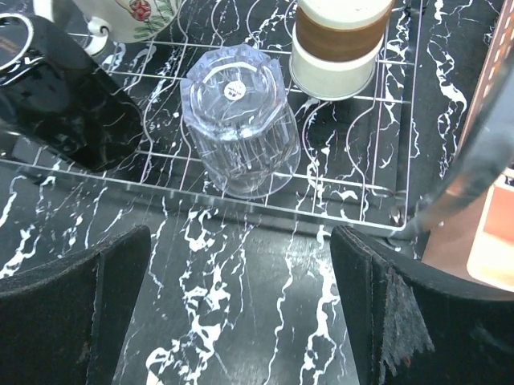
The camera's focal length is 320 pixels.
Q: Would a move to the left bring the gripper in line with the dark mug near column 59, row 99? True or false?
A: True
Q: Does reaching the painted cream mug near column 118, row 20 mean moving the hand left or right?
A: The answer is left.
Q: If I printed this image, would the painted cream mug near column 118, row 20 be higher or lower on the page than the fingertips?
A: In the image, the painted cream mug near column 118, row 20 appears higher than the fingertips.
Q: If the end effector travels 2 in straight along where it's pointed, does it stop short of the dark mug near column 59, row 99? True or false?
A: True
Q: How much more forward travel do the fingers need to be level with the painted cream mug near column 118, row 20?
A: Still 0.237 m.
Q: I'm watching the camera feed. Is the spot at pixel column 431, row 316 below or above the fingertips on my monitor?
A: In the shot, the spot at pixel column 431, row 316 is below the fingertips.
